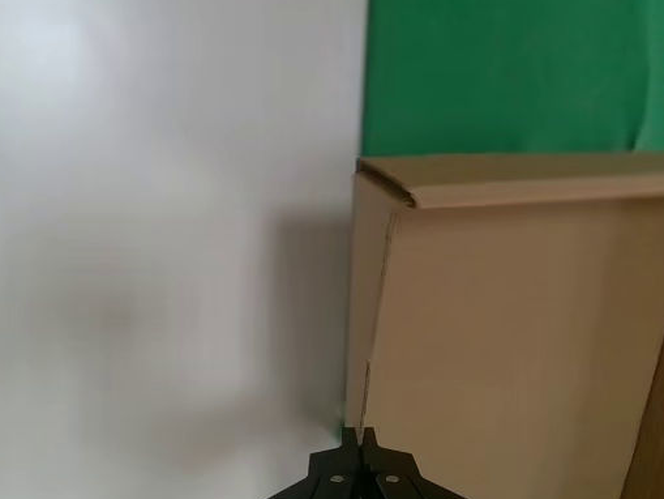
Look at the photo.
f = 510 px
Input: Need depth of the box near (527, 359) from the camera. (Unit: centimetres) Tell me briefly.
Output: From where the picture was taken, the box near (527, 359) is about 28 cm away.
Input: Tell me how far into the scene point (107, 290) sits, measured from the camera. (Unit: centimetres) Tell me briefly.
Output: The depth of point (107, 290) is 27 cm.
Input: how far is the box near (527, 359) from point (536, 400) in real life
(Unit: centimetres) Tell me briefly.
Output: The 3D distance between point (536, 400) and the box near (527, 359) comes to 3 cm.
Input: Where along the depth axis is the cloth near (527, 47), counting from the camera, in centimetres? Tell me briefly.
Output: In this image, the depth of the cloth near (527, 47) is roughly 37 cm.
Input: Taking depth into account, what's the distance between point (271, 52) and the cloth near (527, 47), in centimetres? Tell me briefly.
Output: The 3D distance between point (271, 52) and the cloth near (527, 47) comes to 19 cm.
